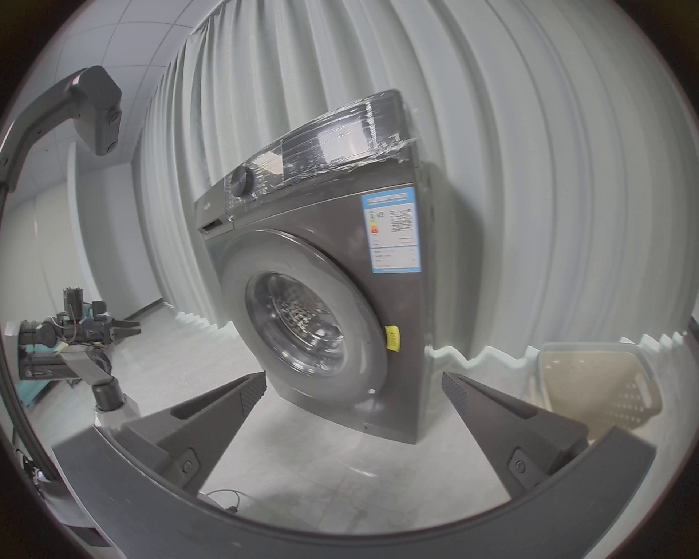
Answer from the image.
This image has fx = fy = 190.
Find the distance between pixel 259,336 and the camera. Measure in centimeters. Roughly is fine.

52 cm.

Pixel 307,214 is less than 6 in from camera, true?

No.

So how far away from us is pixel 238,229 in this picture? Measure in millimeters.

362 mm.

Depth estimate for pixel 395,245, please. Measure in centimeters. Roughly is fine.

24 cm.

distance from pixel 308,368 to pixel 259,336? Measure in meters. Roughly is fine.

0.18 m.

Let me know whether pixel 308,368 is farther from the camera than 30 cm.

Yes.

